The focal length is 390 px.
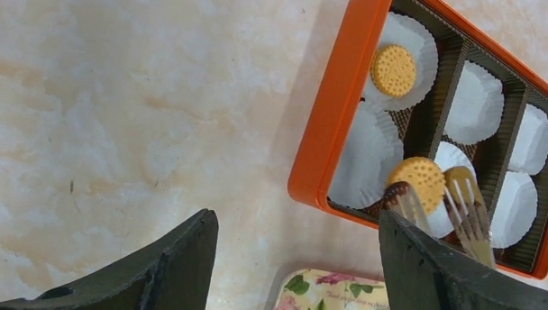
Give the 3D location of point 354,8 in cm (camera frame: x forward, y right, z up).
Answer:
(34.2, 7.1, 12.9)

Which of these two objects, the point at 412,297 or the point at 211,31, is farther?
the point at 211,31

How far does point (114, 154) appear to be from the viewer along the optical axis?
0.286m

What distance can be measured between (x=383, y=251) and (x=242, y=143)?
20.4cm

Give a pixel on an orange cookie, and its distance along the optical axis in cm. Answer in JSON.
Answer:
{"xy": [417, 182], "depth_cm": 32.7}

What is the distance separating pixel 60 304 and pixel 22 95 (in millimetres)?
248

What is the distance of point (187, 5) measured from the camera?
300 millimetres

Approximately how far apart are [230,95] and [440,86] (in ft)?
0.653

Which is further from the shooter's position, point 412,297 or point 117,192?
point 117,192

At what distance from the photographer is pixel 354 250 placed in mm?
377

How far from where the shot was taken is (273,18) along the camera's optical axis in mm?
328

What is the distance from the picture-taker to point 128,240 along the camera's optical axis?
293mm

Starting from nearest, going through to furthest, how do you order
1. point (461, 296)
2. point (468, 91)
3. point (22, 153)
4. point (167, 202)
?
point (461, 296) → point (22, 153) → point (167, 202) → point (468, 91)

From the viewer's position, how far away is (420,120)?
0.369 m

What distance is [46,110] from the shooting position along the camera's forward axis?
0.268 metres

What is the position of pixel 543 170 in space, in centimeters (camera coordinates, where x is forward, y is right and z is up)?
(45.0, 32.6, -1.9)

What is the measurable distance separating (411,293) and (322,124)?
0.229 meters

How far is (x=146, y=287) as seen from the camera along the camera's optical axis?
0.080 m
